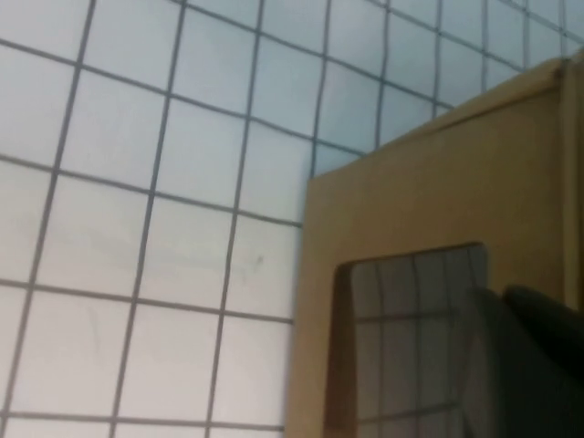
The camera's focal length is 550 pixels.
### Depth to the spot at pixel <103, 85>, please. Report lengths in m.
0.270 m

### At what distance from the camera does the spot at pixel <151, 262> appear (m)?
0.265 m

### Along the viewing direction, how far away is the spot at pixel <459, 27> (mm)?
410 mm

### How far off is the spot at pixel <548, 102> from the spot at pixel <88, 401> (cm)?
21.5 cm

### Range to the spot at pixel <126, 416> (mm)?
248 mm

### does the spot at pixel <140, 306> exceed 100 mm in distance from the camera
yep

